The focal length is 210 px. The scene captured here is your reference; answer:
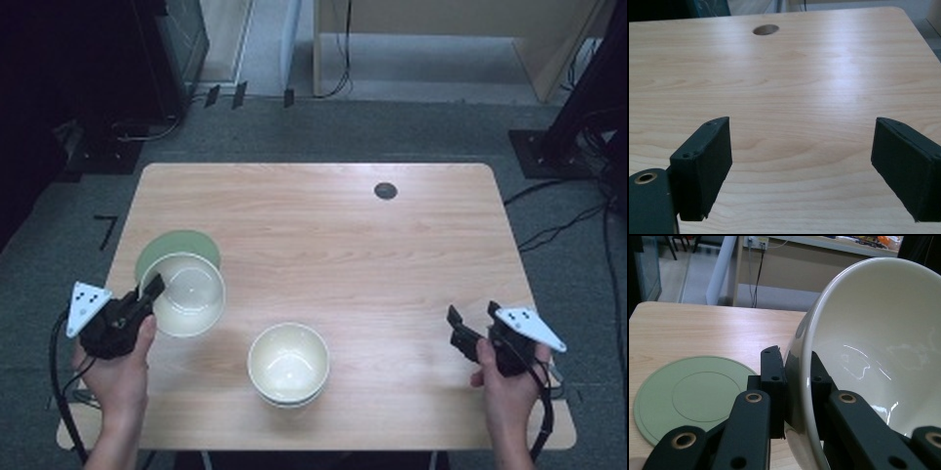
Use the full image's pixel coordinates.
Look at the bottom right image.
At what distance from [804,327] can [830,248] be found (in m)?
1.685

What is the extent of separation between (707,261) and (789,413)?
11.329 feet

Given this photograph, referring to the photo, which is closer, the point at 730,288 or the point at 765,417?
the point at 765,417

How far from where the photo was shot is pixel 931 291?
15.2cm

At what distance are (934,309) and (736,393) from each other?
0.220 meters

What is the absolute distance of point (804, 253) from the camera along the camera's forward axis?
1.547 metres

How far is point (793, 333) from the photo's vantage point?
451 millimetres

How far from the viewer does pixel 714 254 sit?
3414 mm

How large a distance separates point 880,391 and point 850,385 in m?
0.026

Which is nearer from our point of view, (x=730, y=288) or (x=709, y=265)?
(x=730, y=288)

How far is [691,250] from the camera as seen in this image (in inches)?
132.44

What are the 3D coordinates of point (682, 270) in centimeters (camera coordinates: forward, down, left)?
(249.7, -101.3, 126.3)

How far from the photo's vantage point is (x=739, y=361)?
0.333 metres

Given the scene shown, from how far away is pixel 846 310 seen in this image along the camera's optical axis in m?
0.158

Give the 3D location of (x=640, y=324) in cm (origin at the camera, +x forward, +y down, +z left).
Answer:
(34.9, -5.0, 25.3)

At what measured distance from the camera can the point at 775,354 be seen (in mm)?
102

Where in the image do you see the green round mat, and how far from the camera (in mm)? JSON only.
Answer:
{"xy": [691, 399], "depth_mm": 246}

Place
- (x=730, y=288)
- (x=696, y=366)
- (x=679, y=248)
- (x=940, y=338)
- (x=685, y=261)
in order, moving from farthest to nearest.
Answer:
(x=679, y=248), (x=685, y=261), (x=730, y=288), (x=696, y=366), (x=940, y=338)
